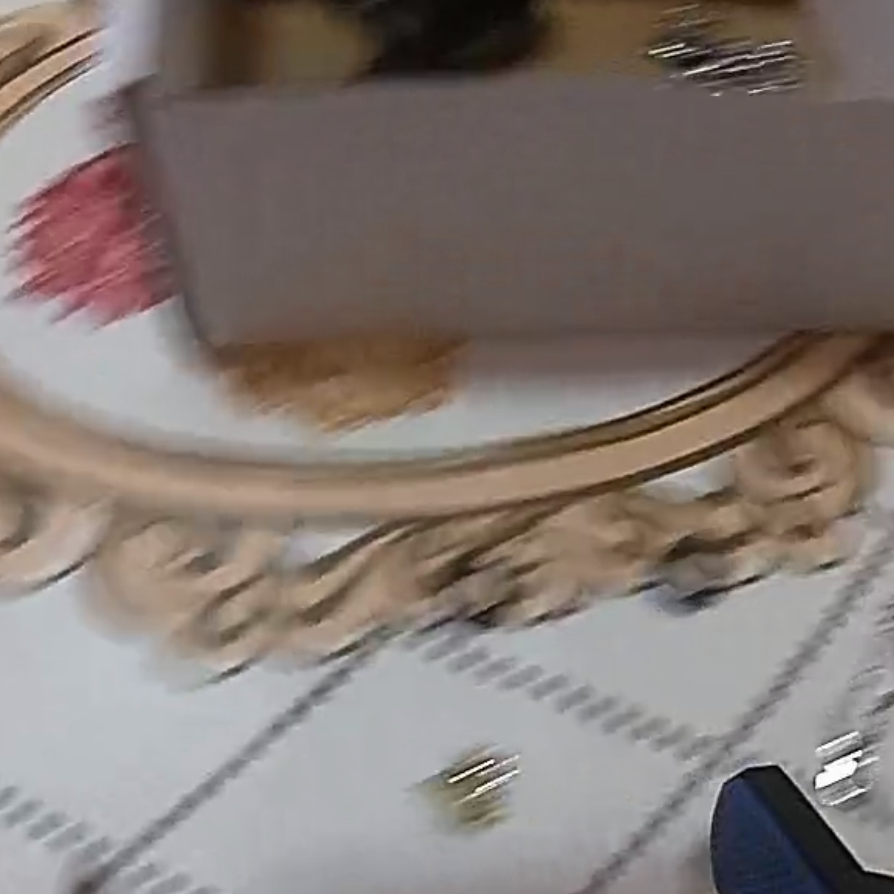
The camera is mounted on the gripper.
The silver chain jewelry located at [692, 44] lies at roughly 21.2 centimeters from the camera.
